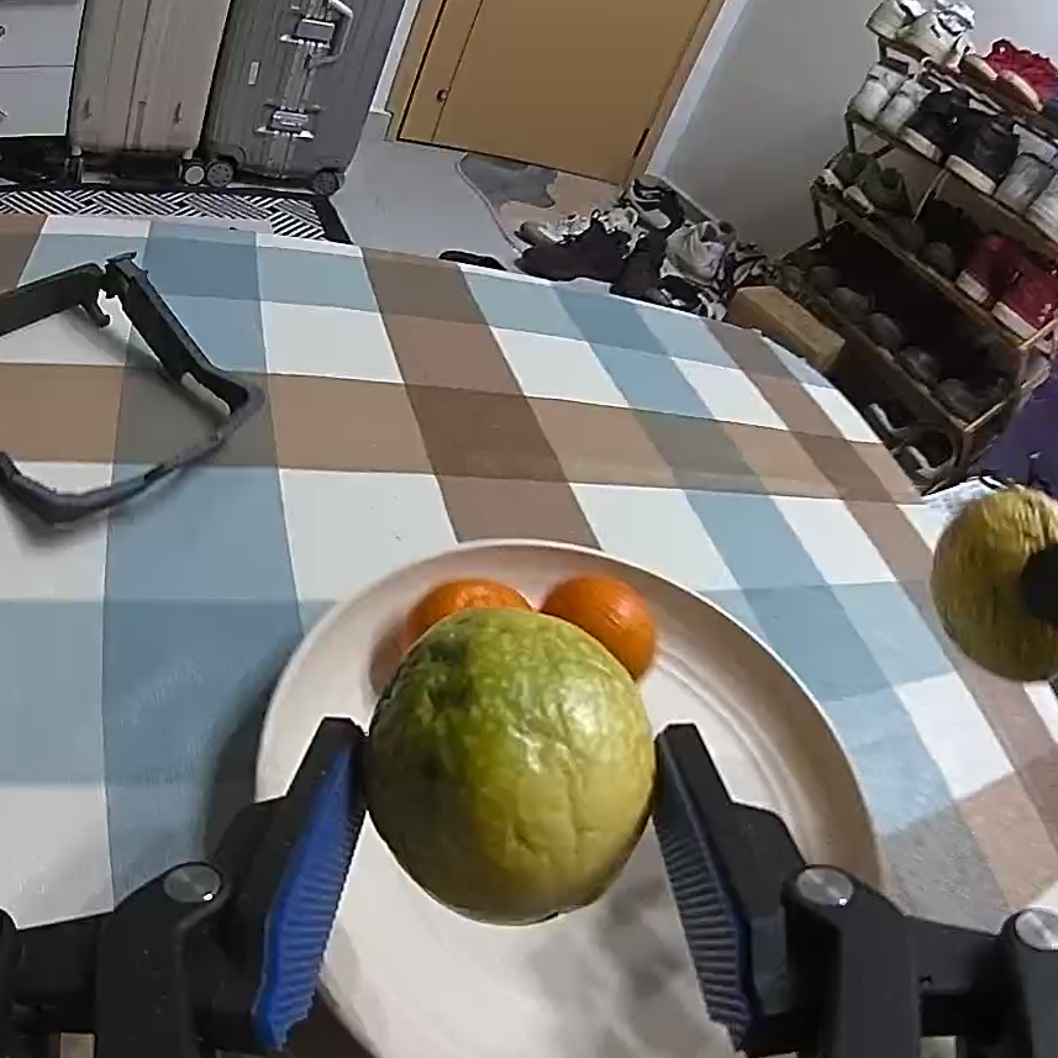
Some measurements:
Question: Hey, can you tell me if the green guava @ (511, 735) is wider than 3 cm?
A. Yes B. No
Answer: A. Yes

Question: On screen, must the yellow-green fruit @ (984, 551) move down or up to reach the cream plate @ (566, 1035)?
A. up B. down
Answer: B. down

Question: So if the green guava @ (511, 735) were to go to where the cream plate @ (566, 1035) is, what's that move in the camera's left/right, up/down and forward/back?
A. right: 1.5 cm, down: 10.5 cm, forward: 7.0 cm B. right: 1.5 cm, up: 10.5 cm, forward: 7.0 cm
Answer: A. right: 1.5 cm, down: 10.5 cm, forward: 7.0 cm

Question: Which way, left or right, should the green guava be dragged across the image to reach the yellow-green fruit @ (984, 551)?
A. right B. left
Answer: A. right

